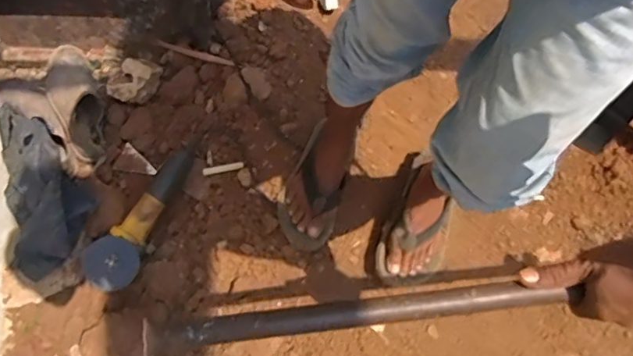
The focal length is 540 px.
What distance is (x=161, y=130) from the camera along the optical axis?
3.765 ft

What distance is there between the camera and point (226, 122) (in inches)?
44.59

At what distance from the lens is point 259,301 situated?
1039mm

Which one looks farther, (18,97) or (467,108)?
(18,97)

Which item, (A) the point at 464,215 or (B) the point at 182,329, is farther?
(A) the point at 464,215

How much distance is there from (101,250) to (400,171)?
61.5 centimetres

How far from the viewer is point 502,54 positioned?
567 mm

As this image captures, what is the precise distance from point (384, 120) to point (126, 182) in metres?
0.565

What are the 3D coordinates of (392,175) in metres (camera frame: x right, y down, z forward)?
(0.158, -0.007, 1.146)

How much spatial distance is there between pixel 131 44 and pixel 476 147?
0.888 metres

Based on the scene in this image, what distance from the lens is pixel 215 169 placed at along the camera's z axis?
1078 millimetres

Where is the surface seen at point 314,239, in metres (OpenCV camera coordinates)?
(-0.007, 0.120, 1.071)

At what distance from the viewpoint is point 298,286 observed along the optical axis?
1.057 m

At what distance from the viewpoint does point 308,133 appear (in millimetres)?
1147

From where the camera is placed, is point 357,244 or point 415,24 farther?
point 357,244

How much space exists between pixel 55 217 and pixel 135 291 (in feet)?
0.666

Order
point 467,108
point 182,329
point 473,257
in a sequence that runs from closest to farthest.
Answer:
point 182,329 → point 467,108 → point 473,257

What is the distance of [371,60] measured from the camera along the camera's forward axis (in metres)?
0.711

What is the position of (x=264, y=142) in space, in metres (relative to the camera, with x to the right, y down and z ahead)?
(-0.112, -0.076, 1.122)

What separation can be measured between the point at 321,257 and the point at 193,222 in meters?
0.264

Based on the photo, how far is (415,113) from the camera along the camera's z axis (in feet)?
3.847

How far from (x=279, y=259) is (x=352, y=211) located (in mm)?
184

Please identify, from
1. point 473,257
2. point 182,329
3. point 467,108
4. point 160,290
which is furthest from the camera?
point 473,257
